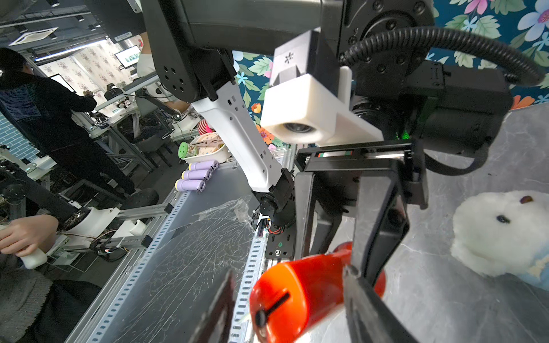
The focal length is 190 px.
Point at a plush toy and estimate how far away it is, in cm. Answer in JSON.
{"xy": [500, 244], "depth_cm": 25.7}
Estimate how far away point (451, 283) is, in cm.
30.9
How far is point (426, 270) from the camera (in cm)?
33.2
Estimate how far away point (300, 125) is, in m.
0.096
